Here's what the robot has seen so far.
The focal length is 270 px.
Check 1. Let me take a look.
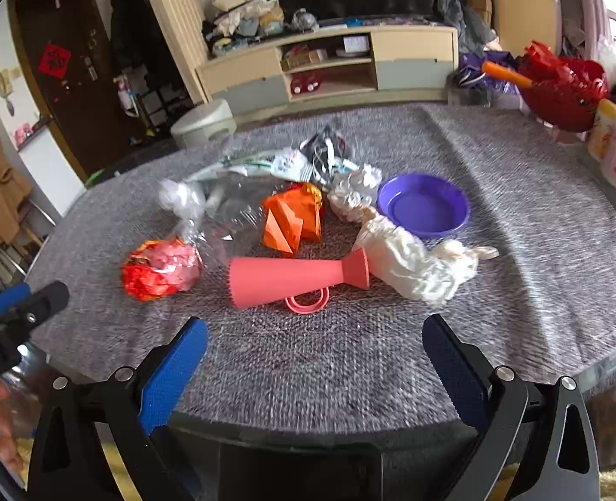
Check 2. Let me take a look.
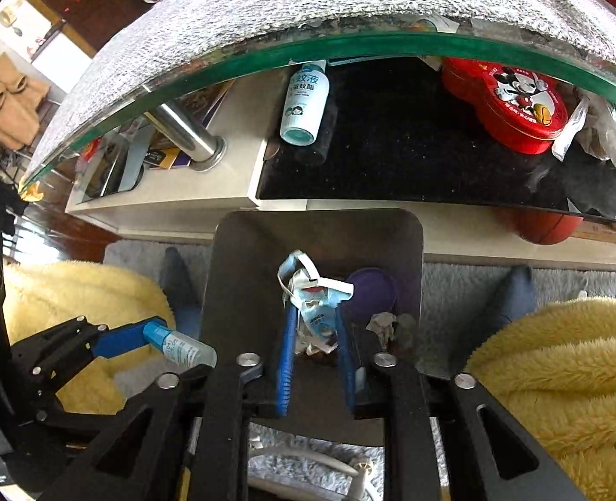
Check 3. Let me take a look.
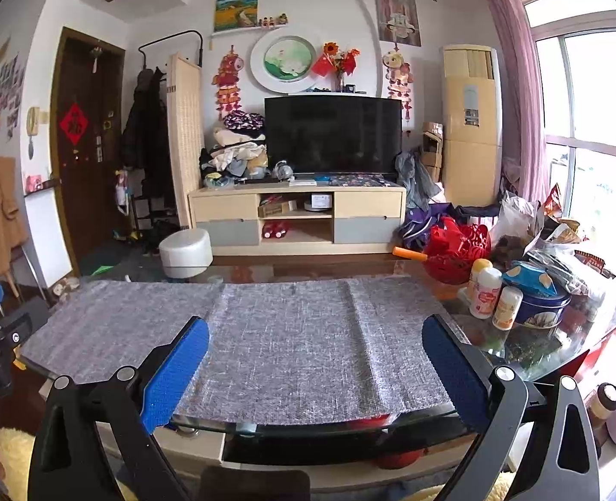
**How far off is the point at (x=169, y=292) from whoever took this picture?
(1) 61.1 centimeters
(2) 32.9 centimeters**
(1)

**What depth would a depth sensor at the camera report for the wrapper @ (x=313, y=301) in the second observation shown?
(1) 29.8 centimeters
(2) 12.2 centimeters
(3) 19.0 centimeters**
(2)

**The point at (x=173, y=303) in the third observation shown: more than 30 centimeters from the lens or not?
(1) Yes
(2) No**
(1)

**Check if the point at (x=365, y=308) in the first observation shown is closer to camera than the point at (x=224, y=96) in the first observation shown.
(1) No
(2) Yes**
(2)

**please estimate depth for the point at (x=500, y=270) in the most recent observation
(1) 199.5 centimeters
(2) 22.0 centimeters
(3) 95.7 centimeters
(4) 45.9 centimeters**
(4)

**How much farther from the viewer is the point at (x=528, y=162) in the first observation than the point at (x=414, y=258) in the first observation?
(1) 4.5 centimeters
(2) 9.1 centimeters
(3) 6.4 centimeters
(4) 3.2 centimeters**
(3)

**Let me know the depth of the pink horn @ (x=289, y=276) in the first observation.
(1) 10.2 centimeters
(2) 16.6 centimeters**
(2)

